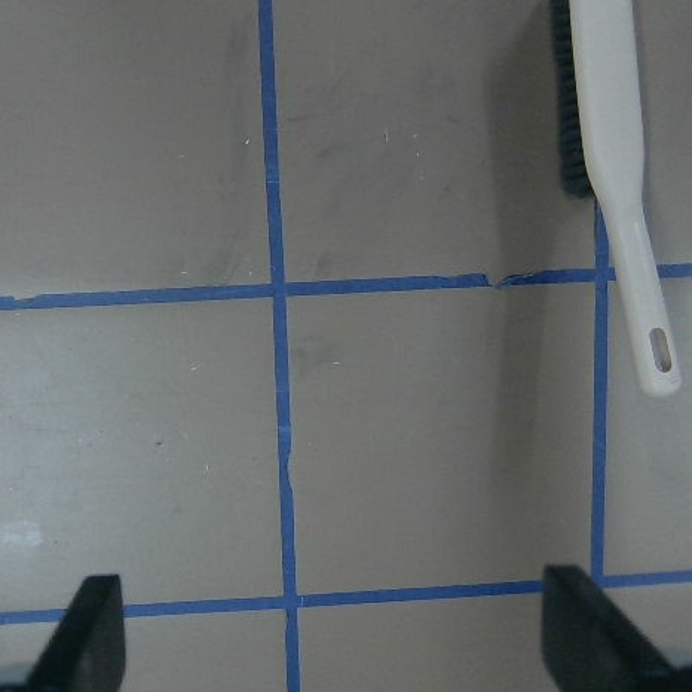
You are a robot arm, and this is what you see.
- What lateral correction lines the TCP up with the handle at (637,279)? Roughly is fine. Don't use digits.
- Right twenty-one centimetres
- How deep is the handle at (637,279) relative to the fingertips, in the gripper's pointing direction? Roughly is fine. Don't use digits.
- Twenty-eight centimetres
- What is the vertical displacement of the handle at (637,279) from the gripper axis in the gripper frame? Roughly is fine. Don't use digits.
- Up seven centimetres
